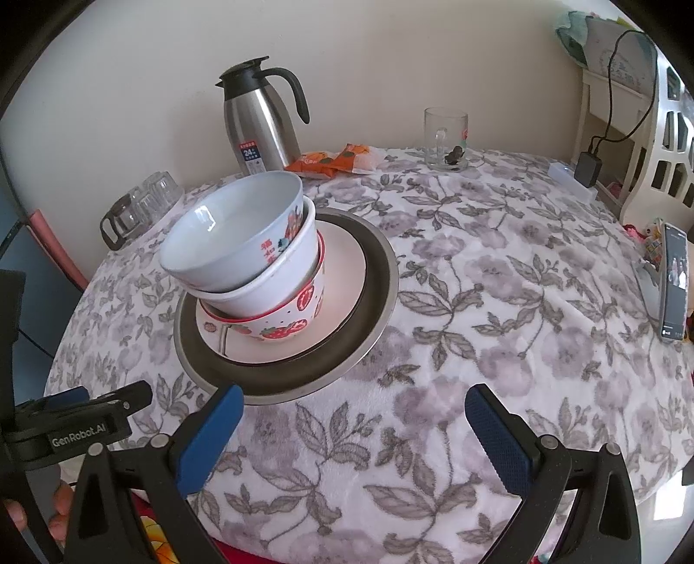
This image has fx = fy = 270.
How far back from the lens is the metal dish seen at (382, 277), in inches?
9 inches
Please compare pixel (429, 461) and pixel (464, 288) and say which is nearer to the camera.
pixel (429, 461)
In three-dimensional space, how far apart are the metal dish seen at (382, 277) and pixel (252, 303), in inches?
5 inches
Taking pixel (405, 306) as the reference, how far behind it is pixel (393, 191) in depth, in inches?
5 inches
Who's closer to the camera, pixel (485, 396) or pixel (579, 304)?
pixel (485, 396)
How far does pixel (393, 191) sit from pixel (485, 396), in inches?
15 inches
